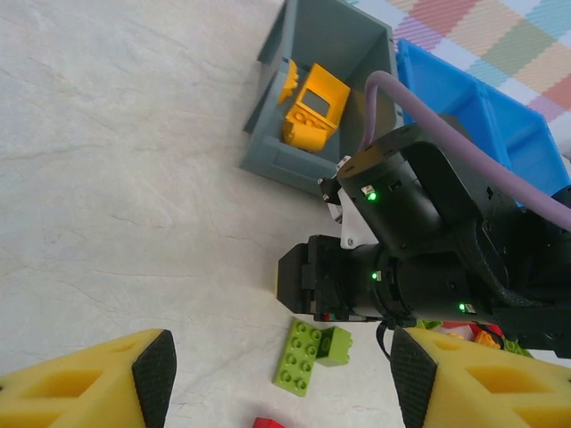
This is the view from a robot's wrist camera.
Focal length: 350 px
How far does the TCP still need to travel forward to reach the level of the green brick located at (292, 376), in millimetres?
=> 152 mm
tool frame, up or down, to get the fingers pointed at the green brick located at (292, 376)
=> down
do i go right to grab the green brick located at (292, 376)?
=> yes
